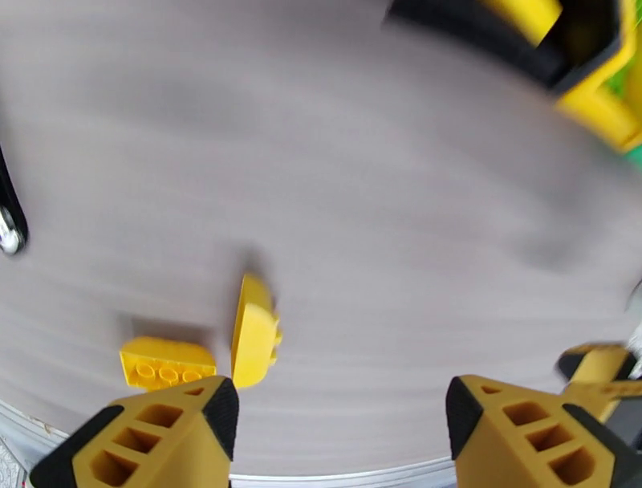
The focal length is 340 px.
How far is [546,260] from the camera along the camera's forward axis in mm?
252

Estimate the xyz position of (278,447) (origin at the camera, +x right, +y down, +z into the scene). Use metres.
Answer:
(-0.051, 0.197, 0.265)

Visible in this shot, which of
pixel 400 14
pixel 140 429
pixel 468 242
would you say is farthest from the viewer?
pixel 468 242

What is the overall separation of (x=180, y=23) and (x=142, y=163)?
0.242 feet

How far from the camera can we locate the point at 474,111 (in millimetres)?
181

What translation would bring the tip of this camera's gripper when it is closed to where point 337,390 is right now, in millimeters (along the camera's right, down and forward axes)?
(2, 73, 157)

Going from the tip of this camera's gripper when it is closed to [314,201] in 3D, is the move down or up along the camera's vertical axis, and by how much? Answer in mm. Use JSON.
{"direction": "up", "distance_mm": 67}

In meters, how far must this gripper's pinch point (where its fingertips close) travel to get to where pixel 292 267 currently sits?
0.110

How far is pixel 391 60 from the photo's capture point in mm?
158

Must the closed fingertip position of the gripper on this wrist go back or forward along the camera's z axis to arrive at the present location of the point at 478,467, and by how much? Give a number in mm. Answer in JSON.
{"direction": "back", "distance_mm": 28}

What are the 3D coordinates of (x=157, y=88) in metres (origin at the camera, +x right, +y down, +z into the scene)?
(-0.085, -0.072, 0.136)

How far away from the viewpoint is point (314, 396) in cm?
24.4

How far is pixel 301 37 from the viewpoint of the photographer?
0.470 ft

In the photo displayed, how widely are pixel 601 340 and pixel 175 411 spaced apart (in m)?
0.594

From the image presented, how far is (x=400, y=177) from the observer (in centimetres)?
18.7

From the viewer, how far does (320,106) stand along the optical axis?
0.526ft

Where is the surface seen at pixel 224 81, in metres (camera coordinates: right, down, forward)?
(-0.052, -0.075, 0.144)

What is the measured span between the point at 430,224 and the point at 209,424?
17.2 centimetres

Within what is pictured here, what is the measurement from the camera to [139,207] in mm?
157

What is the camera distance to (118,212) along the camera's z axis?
15.4 cm

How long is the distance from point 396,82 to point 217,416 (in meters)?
0.170

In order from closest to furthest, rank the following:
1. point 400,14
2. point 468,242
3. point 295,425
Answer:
point 400,14
point 468,242
point 295,425

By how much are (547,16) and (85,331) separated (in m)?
0.356

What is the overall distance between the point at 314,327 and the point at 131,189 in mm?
140

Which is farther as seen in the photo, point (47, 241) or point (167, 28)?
point (47, 241)

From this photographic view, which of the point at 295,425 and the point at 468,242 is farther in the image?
the point at 295,425

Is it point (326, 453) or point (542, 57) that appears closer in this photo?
point (542, 57)
